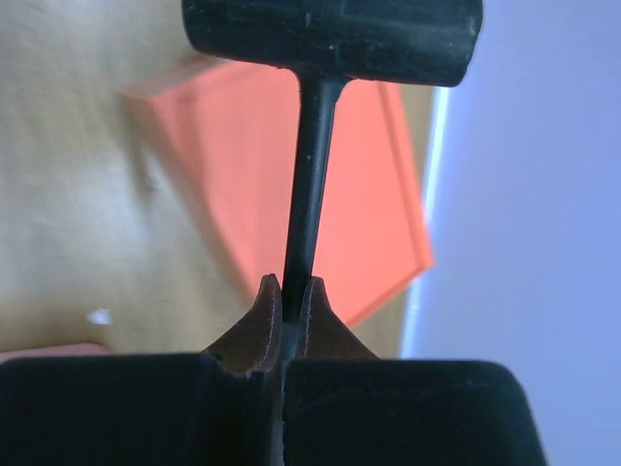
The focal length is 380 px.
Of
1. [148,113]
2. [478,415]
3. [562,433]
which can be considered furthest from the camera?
[562,433]

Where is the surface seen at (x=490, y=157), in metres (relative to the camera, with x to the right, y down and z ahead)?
(0.221, -0.096, 0.472)

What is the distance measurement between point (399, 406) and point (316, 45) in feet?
0.276

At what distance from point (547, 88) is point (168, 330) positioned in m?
0.479

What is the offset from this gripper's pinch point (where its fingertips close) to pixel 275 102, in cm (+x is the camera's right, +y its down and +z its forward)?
(-1.7, -10.1, 8.3)

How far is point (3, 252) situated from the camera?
30.5cm

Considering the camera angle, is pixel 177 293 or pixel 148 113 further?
pixel 177 293

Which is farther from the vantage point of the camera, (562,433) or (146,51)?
(562,433)

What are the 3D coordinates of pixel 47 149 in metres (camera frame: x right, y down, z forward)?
(-0.211, -0.067, 0.298)

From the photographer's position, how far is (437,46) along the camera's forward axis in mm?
88

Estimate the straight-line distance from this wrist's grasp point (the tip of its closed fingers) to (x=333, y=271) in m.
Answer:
0.159

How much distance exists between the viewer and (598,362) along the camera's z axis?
403 mm

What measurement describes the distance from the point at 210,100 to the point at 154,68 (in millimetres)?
148

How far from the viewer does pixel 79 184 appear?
1.043 feet

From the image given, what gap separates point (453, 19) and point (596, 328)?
43.9cm

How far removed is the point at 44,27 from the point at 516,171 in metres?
0.474

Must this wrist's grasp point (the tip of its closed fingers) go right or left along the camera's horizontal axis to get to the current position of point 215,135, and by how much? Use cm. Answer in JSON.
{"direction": "left", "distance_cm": 5.0}

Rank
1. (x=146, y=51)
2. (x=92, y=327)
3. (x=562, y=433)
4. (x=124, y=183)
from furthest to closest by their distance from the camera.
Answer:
1. (x=562, y=433)
2. (x=92, y=327)
3. (x=124, y=183)
4. (x=146, y=51)

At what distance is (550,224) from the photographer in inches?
16.66

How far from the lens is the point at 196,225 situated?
1.259ft

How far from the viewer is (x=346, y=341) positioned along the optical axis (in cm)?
8.4

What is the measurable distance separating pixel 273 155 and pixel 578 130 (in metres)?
0.331

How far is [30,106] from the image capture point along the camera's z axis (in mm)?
285

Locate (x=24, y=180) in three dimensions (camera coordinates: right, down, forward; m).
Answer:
(-0.228, -0.043, 0.297)

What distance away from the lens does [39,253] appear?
318 millimetres

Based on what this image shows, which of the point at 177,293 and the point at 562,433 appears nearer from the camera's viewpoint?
the point at 177,293

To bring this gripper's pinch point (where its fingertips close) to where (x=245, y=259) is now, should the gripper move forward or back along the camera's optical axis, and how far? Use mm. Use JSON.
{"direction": "forward", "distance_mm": 106}
